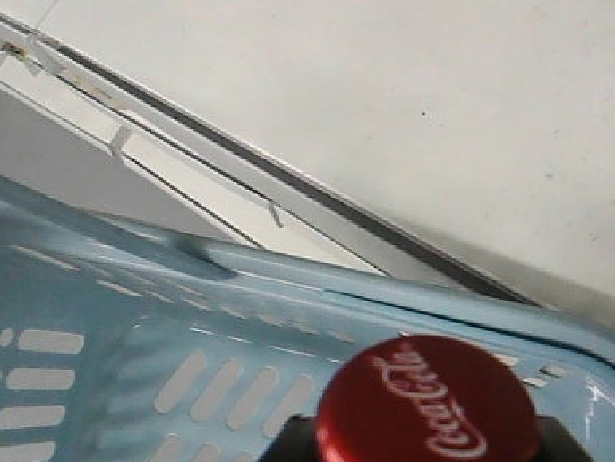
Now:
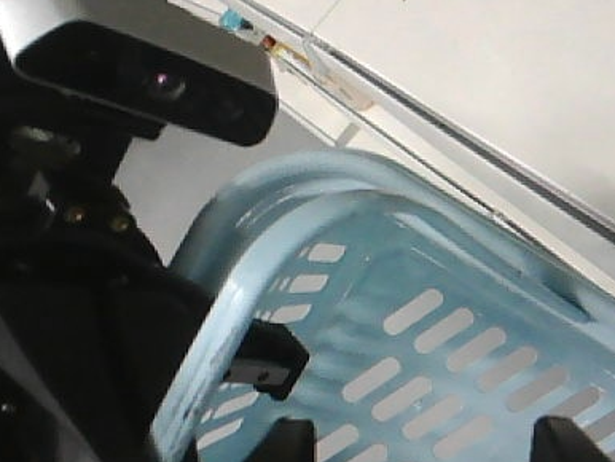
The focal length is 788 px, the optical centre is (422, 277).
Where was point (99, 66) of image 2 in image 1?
moved
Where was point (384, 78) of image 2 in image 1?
[117, 71]
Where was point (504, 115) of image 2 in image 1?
[236, 99]
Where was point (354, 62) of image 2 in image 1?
[85, 56]
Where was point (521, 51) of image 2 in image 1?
[248, 33]
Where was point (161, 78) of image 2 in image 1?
moved
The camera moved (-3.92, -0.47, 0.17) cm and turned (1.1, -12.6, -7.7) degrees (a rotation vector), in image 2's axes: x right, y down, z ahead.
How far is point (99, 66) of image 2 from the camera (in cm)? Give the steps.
Same point in image 1: it moved, so can't triangulate
Estimated depth: about 19.7 cm
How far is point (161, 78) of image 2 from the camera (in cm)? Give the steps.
Same point in image 1: it moved, so can't triangulate
Estimated depth: about 20.8 cm
